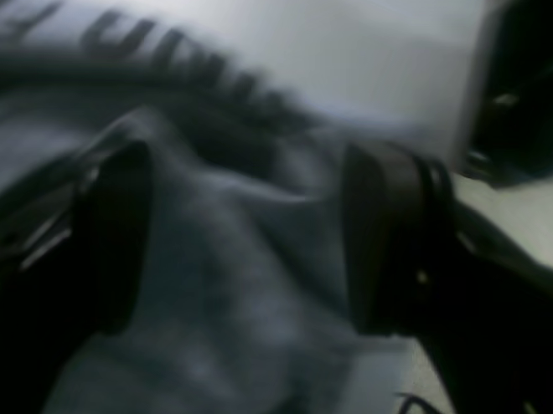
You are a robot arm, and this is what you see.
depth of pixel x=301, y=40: 0.259 meters
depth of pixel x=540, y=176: 1.091 meters
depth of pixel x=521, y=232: 1.079 meters
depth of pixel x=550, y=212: 1.107 meters
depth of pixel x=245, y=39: 0.254 meters
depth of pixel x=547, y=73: 1.019 meters
